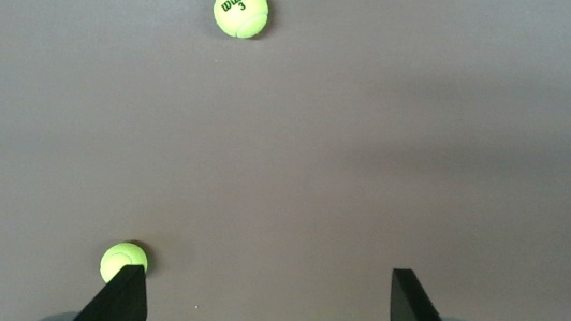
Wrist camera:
Aligning the TCP with the ball at pixel (240,9) requires a shift to the left.
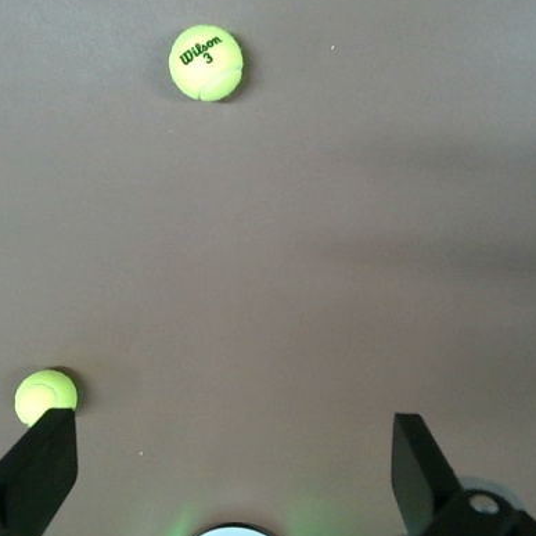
Aligning the TCP with the ball at pixel (204,57) requires a shift to the left.
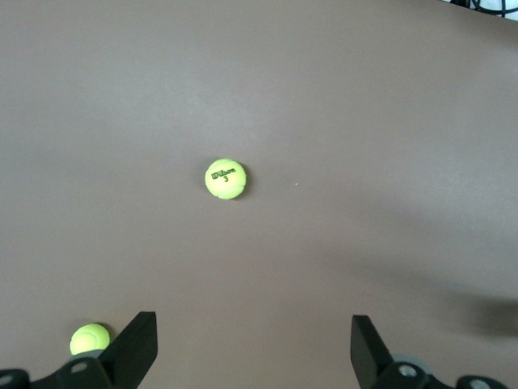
Aligning the TCP with the ball at pixel (226,175) requires a shift to the left.
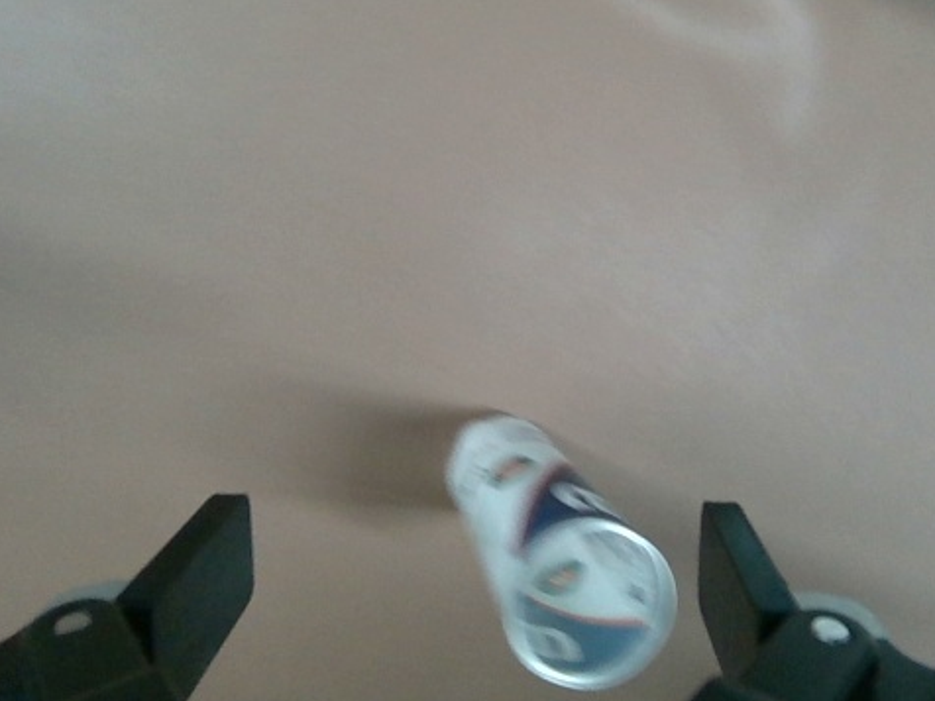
Aligning the TCP with the can requires a shift to the right.
